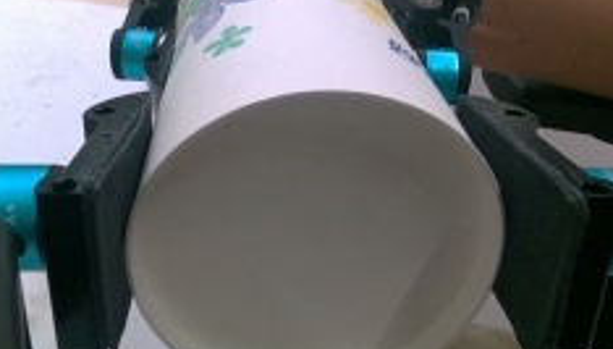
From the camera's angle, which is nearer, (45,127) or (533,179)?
(533,179)

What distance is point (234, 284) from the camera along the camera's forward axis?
3.33 inches

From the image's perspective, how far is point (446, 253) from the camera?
0.086m

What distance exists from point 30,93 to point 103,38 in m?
0.107

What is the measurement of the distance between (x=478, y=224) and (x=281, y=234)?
0.028m

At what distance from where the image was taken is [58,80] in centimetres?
38.4

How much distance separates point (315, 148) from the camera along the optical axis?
7.6 cm

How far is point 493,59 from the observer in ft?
1.137

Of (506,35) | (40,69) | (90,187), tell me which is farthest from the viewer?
(40,69)

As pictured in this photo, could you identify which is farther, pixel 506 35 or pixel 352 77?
pixel 506 35

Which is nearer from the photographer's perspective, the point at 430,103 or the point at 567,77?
the point at 430,103

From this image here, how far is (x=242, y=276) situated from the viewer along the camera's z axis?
8.4 centimetres

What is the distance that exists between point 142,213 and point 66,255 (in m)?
0.011

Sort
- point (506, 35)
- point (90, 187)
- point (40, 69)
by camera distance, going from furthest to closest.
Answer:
1. point (40, 69)
2. point (506, 35)
3. point (90, 187)

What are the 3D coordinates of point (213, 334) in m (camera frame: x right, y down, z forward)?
(-0.014, 0.024, 0.087)

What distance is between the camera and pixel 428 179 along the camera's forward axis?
8.1 centimetres

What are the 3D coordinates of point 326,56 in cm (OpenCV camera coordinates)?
(0.3, -1.7, 8.2)

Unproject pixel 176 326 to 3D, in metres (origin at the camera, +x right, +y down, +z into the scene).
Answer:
(-0.020, 0.023, 0.086)

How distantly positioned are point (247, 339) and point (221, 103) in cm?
3.7

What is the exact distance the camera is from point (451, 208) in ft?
0.273

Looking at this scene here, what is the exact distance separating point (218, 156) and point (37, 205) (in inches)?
0.97

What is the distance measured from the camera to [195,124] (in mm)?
76

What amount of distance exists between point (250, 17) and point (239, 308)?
0.048m
